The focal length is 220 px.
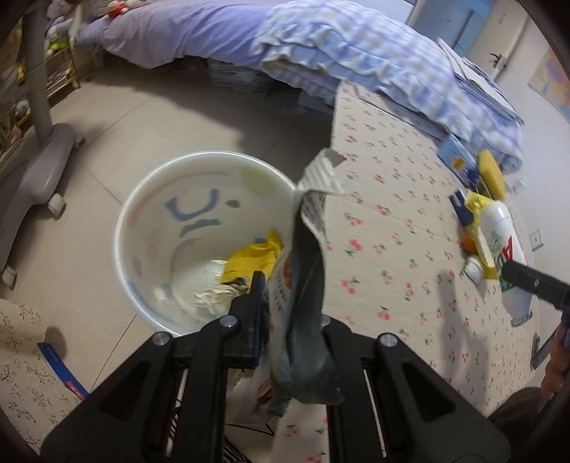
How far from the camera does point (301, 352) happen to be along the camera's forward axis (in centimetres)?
6.5

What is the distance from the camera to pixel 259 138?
675mm

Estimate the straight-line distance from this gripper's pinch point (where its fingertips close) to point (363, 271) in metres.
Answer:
0.093

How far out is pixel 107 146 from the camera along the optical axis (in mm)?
550

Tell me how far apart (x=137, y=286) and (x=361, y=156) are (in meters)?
0.281

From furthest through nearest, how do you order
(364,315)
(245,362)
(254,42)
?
1. (254,42)
2. (364,315)
3. (245,362)

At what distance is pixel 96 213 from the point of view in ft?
1.468

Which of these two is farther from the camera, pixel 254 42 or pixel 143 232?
pixel 254 42

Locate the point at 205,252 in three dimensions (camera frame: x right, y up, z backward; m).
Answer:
(-0.116, -0.046, -0.342)

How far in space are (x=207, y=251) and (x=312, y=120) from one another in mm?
676

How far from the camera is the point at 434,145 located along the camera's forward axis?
0.339m

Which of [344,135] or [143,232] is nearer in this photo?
[143,232]

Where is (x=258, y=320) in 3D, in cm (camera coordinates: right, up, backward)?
(-0.7, -3.9, -8.2)

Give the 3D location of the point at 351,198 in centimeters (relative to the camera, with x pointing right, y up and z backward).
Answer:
(7.7, 2.6, -21.6)

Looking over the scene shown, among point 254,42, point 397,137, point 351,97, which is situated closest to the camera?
point 397,137

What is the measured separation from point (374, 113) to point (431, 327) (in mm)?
339

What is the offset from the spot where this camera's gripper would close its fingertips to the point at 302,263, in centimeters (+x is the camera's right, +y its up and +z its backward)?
(0.9, 2.2, 5.7)

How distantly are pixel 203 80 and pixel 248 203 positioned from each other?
868 mm

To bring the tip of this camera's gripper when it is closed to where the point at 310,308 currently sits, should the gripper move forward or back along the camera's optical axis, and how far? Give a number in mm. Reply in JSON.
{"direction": "back", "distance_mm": 58}

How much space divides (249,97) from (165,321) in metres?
0.874

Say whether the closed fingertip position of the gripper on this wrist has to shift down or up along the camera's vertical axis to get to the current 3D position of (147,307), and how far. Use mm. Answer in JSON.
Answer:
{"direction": "down", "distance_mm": 29}

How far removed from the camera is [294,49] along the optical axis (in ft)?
1.152

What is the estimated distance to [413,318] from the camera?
0.168 metres

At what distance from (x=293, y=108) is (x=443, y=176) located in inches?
26.39

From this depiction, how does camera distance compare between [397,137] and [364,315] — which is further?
[397,137]

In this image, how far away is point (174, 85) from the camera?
758 mm

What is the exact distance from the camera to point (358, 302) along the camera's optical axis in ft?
0.546
